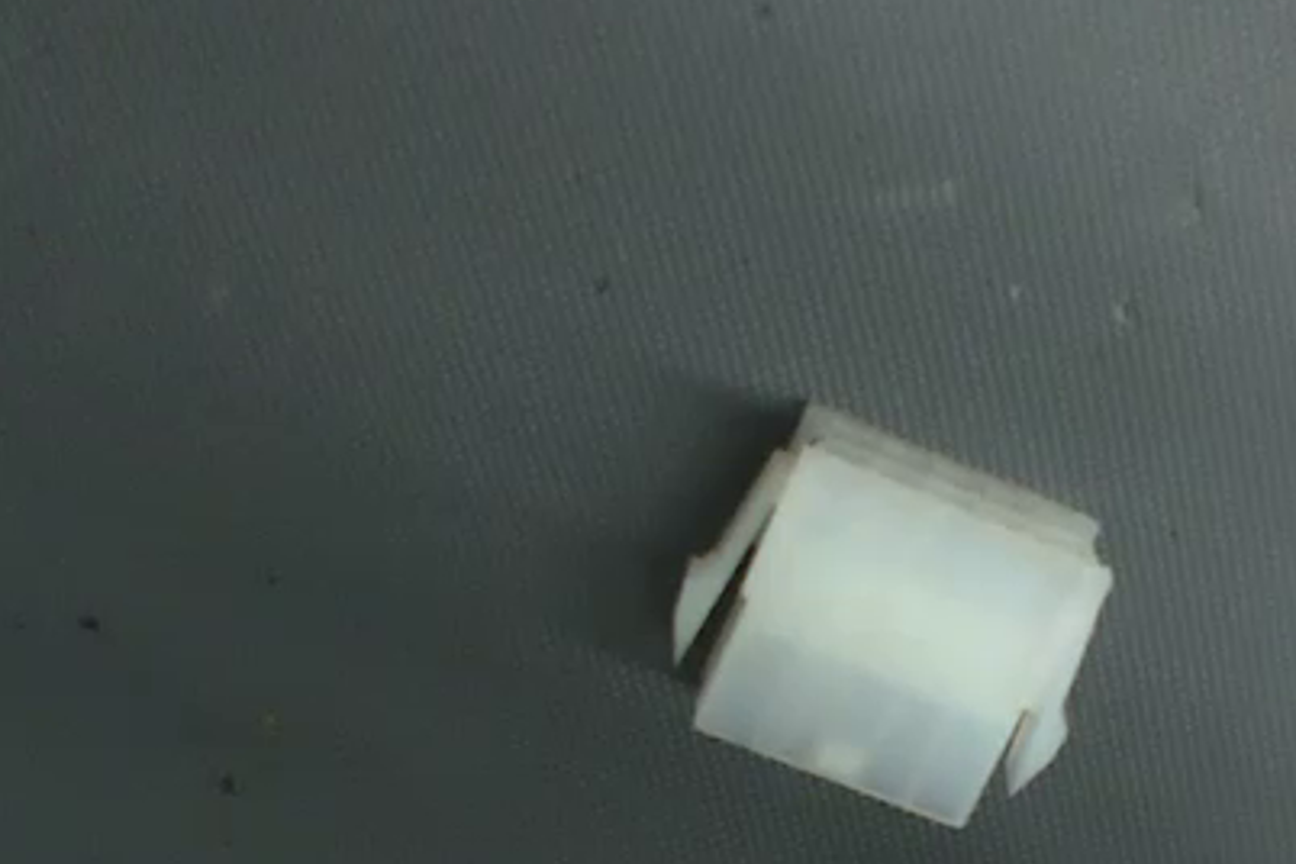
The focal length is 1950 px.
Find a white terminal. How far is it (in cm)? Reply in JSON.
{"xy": [913, 617], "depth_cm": 14.3}
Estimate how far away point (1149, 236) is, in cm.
14.6
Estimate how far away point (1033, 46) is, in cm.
14.0
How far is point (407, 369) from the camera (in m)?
0.147
